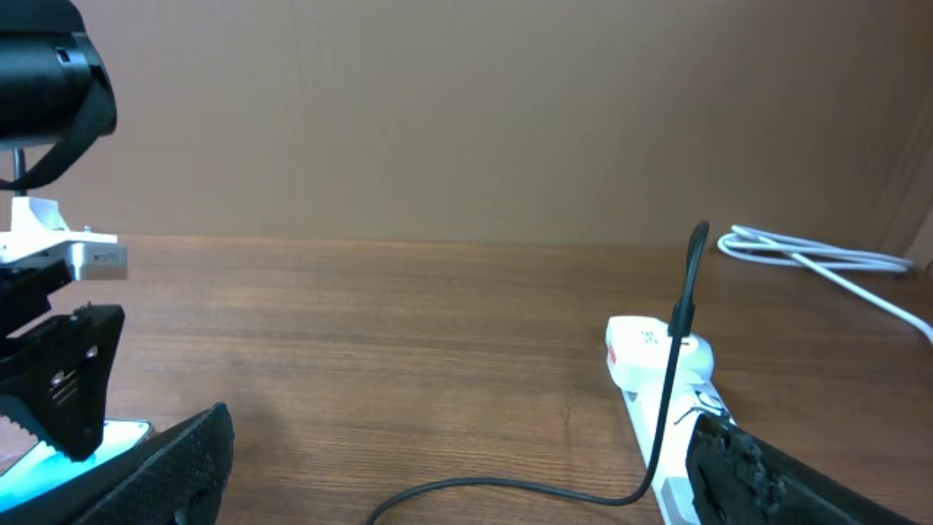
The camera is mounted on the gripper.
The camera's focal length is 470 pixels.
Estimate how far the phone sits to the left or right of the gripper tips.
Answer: Left 26.3 cm
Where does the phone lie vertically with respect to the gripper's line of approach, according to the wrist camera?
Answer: Down 16.9 cm
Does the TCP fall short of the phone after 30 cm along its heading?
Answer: No
